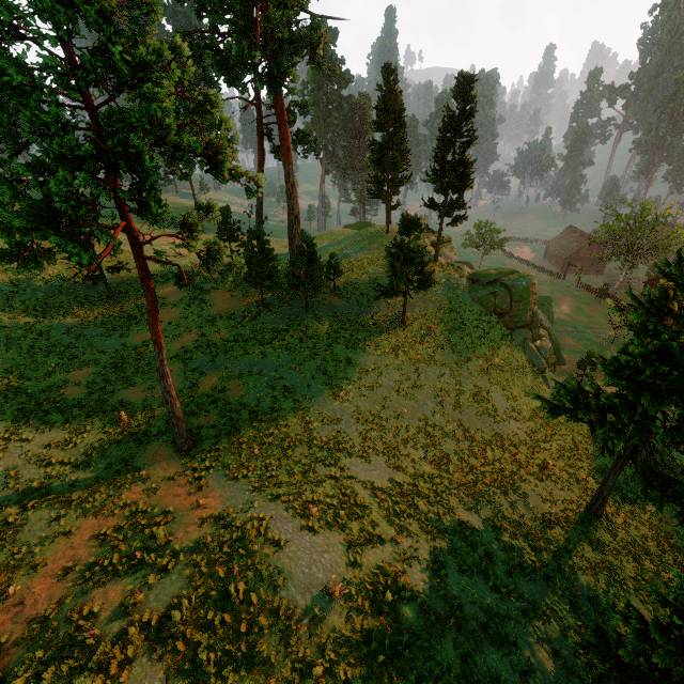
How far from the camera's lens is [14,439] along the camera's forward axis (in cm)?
1602

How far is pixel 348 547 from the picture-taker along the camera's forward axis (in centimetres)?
1218

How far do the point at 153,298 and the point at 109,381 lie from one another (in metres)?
11.6

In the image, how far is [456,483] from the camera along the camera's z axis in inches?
722

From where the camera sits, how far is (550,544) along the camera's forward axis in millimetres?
16406

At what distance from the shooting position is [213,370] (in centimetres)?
2248

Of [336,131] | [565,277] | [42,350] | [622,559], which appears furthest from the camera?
[336,131]

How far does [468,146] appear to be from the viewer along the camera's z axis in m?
32.0

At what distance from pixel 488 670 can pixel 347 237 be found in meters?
42.7

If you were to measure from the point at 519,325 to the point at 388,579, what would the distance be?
27.9m

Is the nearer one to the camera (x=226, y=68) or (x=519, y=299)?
(x=226, y=68)

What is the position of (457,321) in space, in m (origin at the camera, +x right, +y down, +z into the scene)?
(10.09, -1.81, 29.77)

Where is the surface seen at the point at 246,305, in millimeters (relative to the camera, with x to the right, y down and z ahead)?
(-7735, -2982, 27656)

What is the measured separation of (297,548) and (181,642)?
380cm

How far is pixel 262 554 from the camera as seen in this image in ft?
35.6

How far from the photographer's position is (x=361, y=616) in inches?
399

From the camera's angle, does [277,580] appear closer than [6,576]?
Yes

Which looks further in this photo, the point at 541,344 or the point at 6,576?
the point at 541,344

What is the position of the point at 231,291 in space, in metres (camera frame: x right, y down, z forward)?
(-9.64, -4.43, 29.81)

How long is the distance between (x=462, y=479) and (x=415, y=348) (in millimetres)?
10493

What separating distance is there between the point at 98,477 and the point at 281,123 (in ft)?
82.1

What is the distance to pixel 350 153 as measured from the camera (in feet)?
243

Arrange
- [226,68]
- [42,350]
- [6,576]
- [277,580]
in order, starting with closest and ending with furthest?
[277,580] → [6,576] → [226,68] → [42,350]
